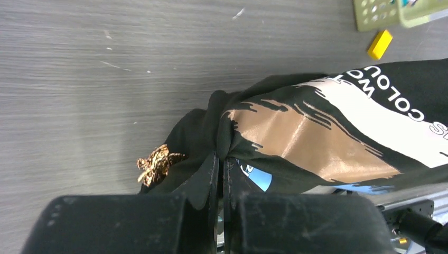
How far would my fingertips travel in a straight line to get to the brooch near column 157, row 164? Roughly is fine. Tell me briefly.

The distance from the fingertips to the brooch near column 157, row 164 is 5 cm.

